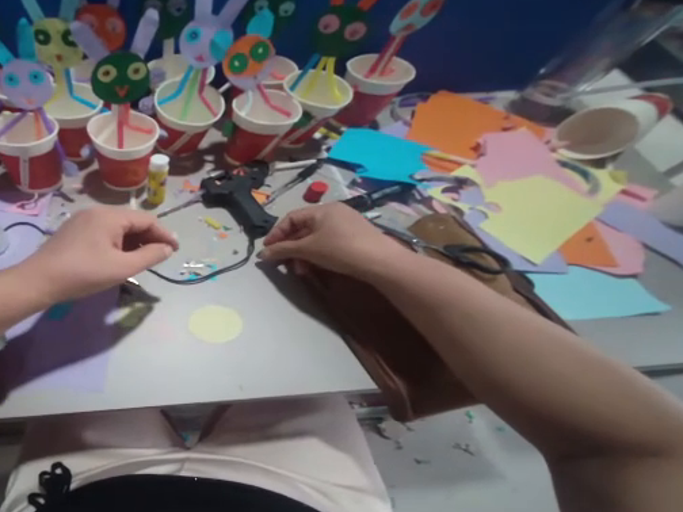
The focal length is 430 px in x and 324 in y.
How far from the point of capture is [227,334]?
385mm

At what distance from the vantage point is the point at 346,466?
489 mm

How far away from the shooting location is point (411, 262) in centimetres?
37.6

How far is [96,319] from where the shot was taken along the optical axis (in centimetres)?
34.0

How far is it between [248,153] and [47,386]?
1.294 ft

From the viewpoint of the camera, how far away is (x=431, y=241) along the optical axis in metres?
0.482

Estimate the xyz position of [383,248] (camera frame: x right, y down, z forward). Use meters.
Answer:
(0.028, -0.007, 0.382)

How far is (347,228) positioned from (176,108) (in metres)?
0.259

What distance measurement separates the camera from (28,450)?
14.77 inches

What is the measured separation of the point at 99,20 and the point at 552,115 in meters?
0.582

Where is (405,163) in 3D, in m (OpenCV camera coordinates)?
(0.061, -0.139, 0.603)

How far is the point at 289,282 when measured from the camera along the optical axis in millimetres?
439

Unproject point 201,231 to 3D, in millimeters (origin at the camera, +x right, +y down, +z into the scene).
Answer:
(-136, -38, 450)

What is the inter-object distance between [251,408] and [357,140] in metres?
0.470

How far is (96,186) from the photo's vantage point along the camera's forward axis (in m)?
0.442

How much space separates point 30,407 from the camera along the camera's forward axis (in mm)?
275
